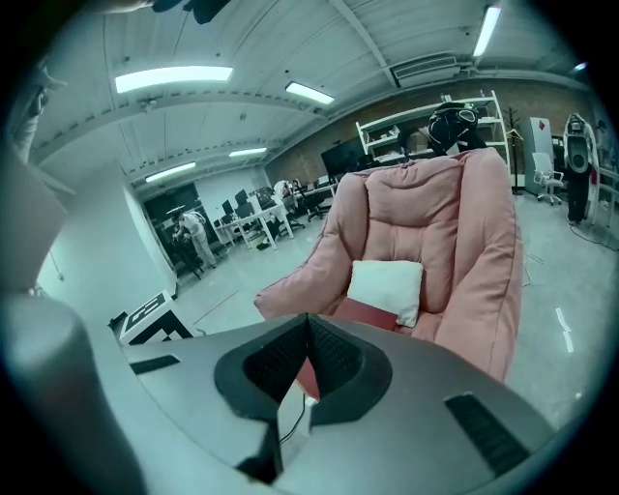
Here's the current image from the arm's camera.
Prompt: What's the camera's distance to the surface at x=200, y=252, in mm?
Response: 2741 millimetres from the camera.

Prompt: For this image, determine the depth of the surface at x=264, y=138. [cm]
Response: Roughly 359.9 centimetres.

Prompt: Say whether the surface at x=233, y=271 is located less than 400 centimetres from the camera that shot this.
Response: Yes.

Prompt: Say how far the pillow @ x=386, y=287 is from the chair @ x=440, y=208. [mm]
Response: About 306 millimetres apart.

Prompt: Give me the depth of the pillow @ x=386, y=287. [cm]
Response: Approximately 40.1 centimetres.

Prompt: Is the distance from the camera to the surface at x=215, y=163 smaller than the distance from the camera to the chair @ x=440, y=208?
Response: No.

